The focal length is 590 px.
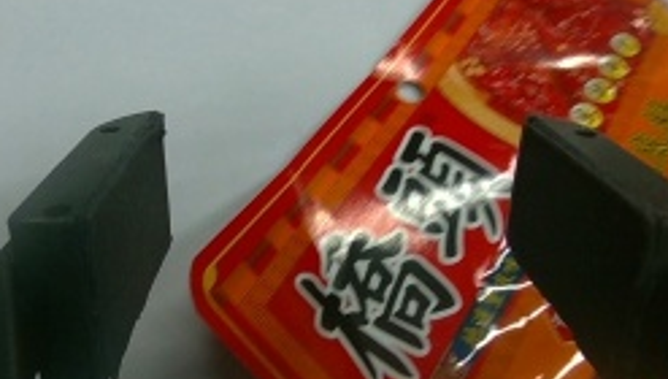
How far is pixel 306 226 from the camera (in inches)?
5.29

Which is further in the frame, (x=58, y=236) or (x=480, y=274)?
(x=480, y=274)

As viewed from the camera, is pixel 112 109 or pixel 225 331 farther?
pixel 112 109

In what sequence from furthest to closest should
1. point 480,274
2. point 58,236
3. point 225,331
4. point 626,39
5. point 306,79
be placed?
1. point 626,39
2. point 306,79
3. point 480,274
4. point 225,331
5. point 58,236

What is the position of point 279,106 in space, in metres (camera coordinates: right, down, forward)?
(-0.014, -0.022, 0.153)

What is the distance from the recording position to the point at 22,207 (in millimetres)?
74

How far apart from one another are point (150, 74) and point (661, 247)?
0.120 metres

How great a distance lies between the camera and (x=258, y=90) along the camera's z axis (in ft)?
0.503

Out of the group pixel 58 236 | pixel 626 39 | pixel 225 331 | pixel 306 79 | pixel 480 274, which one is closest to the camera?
pixel 58 236

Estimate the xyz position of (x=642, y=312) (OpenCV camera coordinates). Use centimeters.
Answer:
(4.0, 1.6, 7.8)

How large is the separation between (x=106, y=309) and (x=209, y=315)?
1.31 inches

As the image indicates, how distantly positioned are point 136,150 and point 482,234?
87 mm

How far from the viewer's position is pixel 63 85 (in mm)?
140

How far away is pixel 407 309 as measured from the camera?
0.131 meters

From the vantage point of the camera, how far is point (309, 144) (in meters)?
0.149

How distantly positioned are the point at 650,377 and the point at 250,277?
7.1 centimetres

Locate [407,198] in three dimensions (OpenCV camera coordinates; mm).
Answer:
(18, 2, 145)

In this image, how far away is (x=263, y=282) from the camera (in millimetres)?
119

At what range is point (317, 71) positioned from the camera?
0.161m

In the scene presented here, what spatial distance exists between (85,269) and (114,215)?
1.0cm

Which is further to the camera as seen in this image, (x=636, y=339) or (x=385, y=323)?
(x=385, y=323)

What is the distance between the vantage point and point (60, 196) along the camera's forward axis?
0.077m

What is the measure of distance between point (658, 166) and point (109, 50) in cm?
14.6
